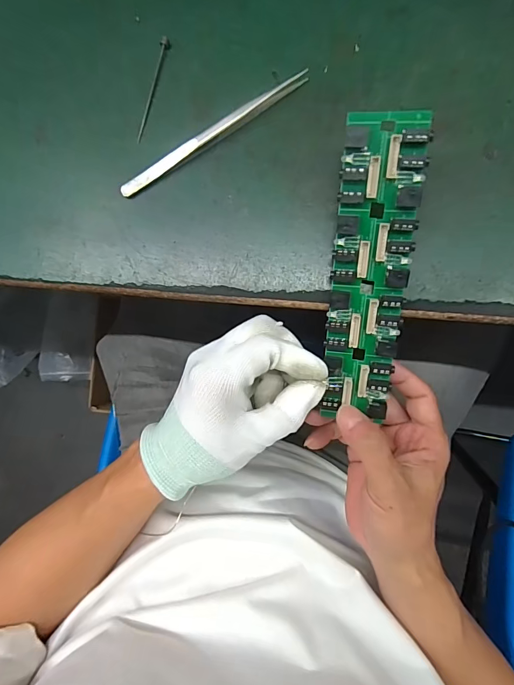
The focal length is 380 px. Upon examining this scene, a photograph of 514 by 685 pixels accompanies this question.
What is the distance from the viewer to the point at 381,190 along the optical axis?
20.9 cm

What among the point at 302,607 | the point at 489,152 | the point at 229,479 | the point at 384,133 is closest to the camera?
the point at 384,133

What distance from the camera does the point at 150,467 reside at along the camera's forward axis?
0.806 ft

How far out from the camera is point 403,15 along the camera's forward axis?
0.230 m

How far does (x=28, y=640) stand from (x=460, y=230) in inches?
15.77

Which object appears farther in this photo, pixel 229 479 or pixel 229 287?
pixel 229 479

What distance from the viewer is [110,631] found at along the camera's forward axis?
0.252 meters

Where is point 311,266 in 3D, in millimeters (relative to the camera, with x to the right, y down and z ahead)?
(34, -47, 238)

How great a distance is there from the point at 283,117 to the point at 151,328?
56.9 centimetres

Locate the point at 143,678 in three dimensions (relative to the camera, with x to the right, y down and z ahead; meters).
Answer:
(-0.062, 0.183, 0.207)

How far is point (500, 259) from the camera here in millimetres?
224

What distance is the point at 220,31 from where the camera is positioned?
24.9cm

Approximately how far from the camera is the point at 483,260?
22.6 cm

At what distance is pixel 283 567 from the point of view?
0.946 feet

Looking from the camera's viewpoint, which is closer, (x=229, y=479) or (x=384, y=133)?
(x=384, y=133)

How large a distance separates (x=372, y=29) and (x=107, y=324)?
713mm

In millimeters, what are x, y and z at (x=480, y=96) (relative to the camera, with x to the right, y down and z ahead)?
(133, -146, 226)

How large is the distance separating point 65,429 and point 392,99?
3.600ft

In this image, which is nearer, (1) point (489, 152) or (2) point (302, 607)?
(1) point (489, 152)

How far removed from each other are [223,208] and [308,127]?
7.2cm

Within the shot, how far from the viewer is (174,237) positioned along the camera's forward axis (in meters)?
0.249

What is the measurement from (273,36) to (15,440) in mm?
1189

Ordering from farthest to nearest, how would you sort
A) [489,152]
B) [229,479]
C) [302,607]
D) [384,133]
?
1. [229,479]
2. [302,607]
3. [489,152]
4. [384,133]
